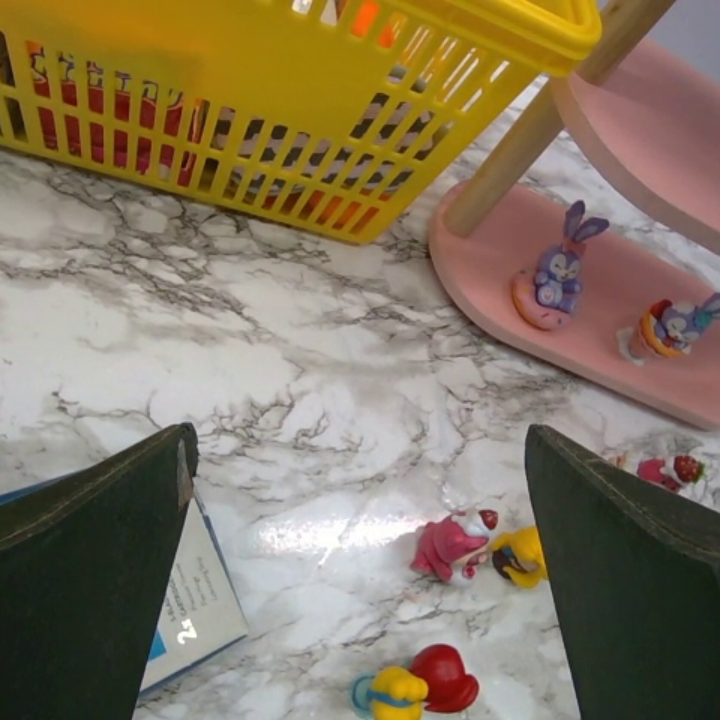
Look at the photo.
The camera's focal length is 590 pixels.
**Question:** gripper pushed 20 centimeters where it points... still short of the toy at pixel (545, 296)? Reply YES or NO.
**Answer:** YES

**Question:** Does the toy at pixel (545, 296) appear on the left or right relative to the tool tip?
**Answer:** right

